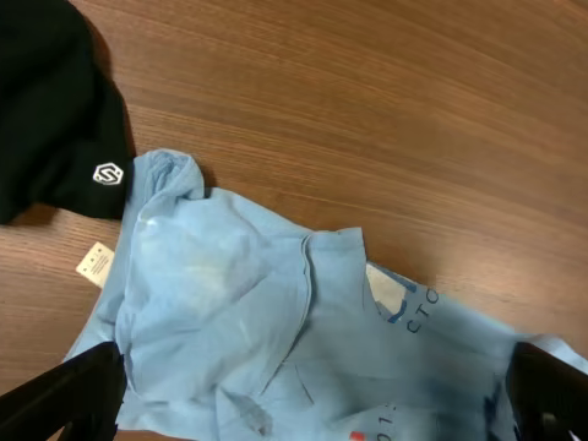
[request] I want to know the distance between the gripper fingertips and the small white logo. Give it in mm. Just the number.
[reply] 247
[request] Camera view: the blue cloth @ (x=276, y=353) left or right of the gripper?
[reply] left
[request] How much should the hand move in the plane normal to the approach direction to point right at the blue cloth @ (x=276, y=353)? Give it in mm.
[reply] left: 34, down: 163
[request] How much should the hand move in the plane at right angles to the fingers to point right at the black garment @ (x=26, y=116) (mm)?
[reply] left: 189, up: 21
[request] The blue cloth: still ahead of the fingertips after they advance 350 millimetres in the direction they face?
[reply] Nope
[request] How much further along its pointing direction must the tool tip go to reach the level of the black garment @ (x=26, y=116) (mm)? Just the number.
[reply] 187
